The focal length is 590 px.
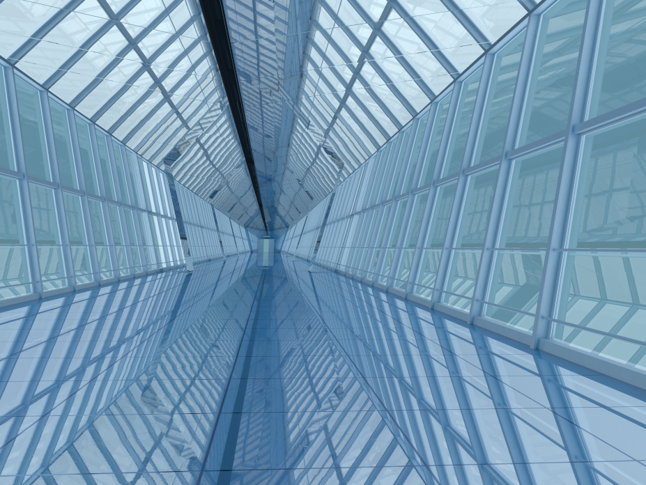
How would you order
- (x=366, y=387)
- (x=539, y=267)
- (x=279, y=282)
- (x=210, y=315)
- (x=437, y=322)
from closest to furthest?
1. (x=366, y=387)
2. (x=437, y=322)
3. (x=210, y=315)
4. (x=279, y=282)
5. (x=539, y=267)

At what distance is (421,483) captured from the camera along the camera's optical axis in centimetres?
294

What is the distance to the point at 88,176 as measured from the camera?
31.1 meters

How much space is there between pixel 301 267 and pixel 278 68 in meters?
21.8

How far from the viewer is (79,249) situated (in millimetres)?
28675

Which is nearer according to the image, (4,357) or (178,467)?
(178,467)

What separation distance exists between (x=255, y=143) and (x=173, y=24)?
891 centimetres

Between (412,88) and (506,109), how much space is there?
21.6 meters

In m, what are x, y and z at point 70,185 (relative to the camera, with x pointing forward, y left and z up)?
(29.87, 12.50, 2.77)

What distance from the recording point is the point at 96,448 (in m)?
3.36

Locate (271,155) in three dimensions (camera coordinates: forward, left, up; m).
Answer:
(18.84, 1.64, 2.65)

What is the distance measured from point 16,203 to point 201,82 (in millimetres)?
22606

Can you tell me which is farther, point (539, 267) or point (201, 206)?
point (201, 206)

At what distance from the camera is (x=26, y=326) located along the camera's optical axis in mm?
7897

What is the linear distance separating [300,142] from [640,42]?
34.3 metres

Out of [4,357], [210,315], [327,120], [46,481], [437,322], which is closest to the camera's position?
[46,481]

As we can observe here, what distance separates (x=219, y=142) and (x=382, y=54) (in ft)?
26.1

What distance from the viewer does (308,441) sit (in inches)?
138

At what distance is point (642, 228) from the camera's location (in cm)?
3663

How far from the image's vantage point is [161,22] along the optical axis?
715cm

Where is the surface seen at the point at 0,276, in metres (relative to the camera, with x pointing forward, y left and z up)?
(28.29, 14.39, -1.39)

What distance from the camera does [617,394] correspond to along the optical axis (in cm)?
456

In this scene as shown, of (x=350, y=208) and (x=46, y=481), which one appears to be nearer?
(x=46, y=481)
